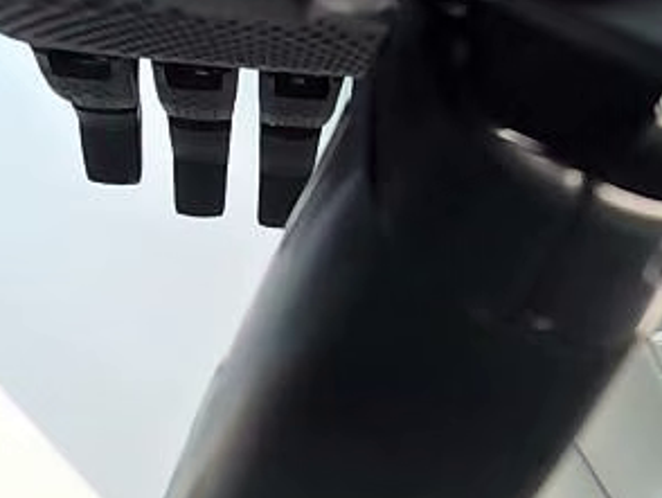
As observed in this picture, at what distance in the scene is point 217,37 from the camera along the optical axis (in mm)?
74

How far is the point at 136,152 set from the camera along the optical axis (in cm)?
14.8

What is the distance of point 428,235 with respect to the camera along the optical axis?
6.0 cm

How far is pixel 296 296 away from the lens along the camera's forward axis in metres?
0.067

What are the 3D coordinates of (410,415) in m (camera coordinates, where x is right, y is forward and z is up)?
(0.008, 0.066, -0.016)

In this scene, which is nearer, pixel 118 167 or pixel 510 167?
pixel 510 167

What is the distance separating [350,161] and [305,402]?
2.4cm

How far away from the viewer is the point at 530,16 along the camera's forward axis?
55mm

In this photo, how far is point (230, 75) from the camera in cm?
12.4

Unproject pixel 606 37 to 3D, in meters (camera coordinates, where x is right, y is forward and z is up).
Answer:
(0.022, 0.055, 0.017)

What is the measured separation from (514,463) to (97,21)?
2.45 inches

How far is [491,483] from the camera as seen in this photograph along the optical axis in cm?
6.9

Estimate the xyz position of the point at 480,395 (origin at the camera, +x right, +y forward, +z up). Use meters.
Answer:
(0.014, 0.065, -0.014)

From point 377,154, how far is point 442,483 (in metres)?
0.033

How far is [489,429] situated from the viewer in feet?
0.217

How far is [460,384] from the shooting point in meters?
0.064

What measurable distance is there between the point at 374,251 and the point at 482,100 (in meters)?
0.016

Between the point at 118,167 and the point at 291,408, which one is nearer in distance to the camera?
the point at 291,408
